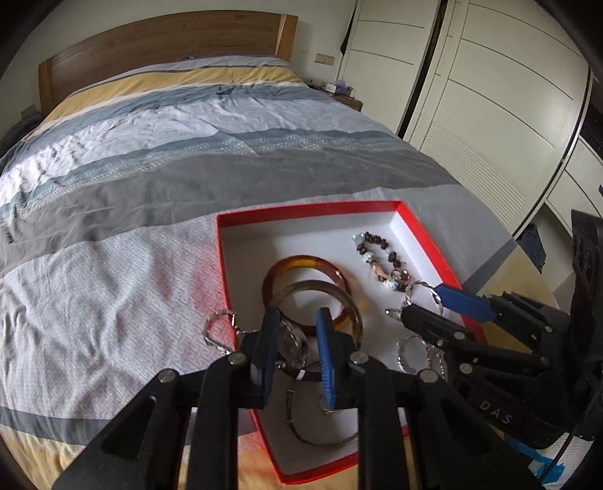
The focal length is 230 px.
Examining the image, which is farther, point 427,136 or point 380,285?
point 427,136

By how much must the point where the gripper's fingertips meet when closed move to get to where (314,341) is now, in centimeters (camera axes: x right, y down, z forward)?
(1.2, 3.0, 3.2)

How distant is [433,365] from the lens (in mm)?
168

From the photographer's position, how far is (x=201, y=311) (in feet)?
0.544

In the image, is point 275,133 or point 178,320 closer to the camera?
point 178,320

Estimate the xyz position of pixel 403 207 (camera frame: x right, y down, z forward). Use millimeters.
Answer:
(121, -53, 245)

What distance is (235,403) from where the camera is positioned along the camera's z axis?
0.062 meters

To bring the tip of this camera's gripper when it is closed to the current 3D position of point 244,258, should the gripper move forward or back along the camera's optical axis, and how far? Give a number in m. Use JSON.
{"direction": "forward", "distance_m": 0.071}

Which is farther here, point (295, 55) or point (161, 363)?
point (295, 55)

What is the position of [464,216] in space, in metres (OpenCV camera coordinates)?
(0.304, -0.068, 0.342)

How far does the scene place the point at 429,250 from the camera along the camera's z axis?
21.8cm

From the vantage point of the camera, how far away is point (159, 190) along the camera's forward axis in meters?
0.252

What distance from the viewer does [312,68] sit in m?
1.385

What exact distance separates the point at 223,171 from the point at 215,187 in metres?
0.043

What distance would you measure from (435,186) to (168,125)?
1.970 feet

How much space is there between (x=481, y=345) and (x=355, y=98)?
6.143 ft

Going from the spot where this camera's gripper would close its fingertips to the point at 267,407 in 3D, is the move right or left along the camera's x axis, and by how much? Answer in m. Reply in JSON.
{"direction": "left", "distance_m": 0.021}

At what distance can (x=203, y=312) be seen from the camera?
16.6cm

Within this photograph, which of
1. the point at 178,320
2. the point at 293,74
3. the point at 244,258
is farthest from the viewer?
the point at 293,74

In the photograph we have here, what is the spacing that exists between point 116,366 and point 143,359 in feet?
0.090

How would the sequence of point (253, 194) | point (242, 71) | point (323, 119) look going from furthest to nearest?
point (242, 71), point (323, 119), point (253, 194)

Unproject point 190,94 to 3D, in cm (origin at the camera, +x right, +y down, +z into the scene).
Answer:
(-39.6, -58.4, 63.1)

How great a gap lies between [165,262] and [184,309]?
52 millimetres

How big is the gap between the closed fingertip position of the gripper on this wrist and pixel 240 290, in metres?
0.071

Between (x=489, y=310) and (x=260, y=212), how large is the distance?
0.667ft

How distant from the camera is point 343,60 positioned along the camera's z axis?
1371mm

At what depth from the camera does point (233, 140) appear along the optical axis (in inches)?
14.71
